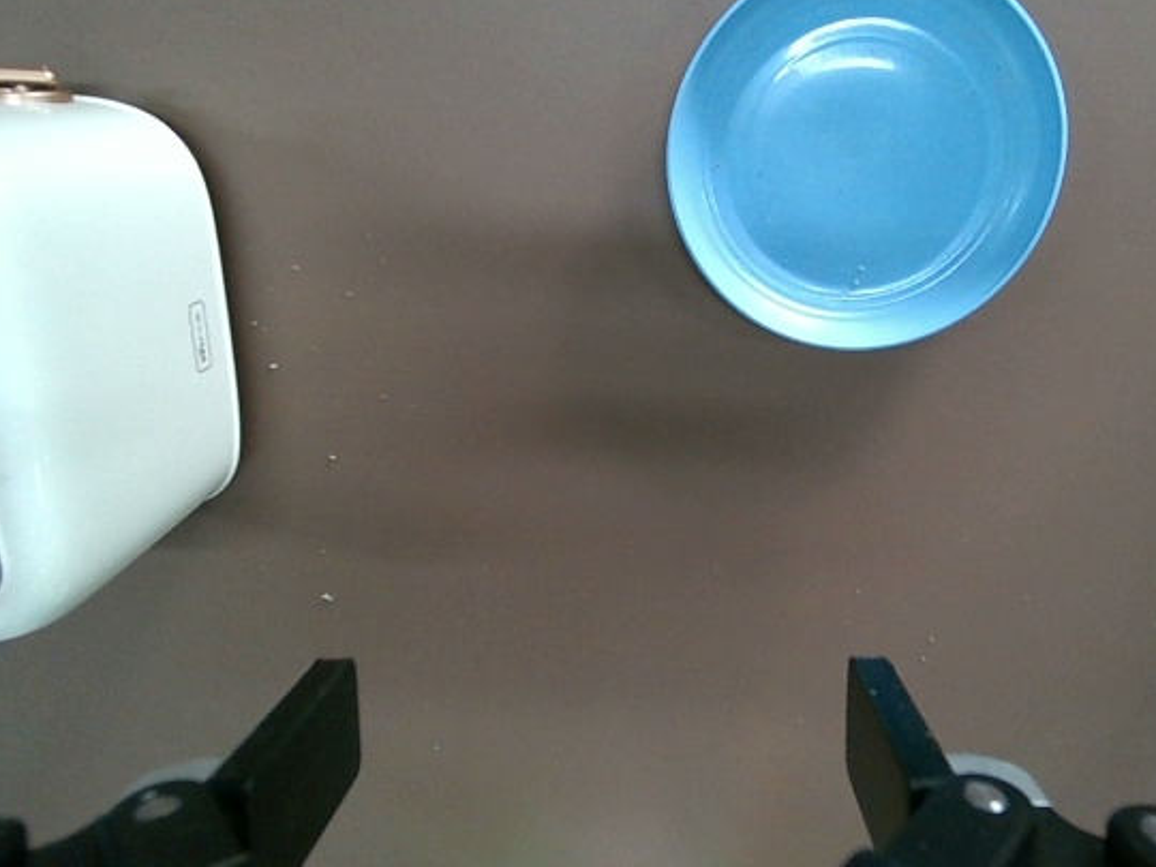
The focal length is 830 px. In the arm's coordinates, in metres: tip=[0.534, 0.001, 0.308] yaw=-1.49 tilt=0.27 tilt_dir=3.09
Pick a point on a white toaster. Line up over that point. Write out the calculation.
White toaster: pixel (101, 375)
Where the gripper would land: (659, 276)
Offset right in the image: about -0.241 m
Offset up in the image: about -0.012 m
Image right, in the arm's axes = (cos(yaw), sin(yaw)) = (cos(-1.49), sin(-1.49)) = (0.081, -0.997)
Image up, in the arm's axes = (-sin(yaw), cos(yaw)) = (0.997, 0.081)
Move = offset right * image right + offset up * image up = -0.241 * (0.081, -0.997) + (-0.012) * (0.997, 0.081) = (-0.031, 0.239) m
Goal = tip + move = (0.534, 0.001) + (-0.031, 0.239) = (0.503, 0.240) m
Distance to move = sqrt((-0.031)^2 + 0.239^2) = 0.241 m
Lined up before the move (within 0.02 m)? 0.241 >= 0.02, so no
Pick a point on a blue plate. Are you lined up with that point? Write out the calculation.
Blue plate: pixel (872, 123)
Where the gripper would land: (659, 276)
Offset right in the image: about 0.111 m
Offset up in the image: about 0.081 m
Image right, in the arm's axes = (cos(yaw), sin(yaw)) = (cos(-1.49), sin(-1.49)) = (0.081, -0.997)
Image up, in the arm's axes = (-sin(yaw), cos(yaw)) = (0.997, 0.081)
Move = offset right * image right + offset up * image up = 0.111 * (0.081, -0.997) + 0.081 * (0.997, 0.081) = (0.090, -0.104) m
Goal = tip + move = (0.534, 0.001) + (0.090, -0.104) = (0.624, -0.103) m
Distance to move = sqrt(0.090^2 + (-0.104)^2) = 0.138 m
Lined up (within 0.02 m)? 0.138 >= 0.02, so no
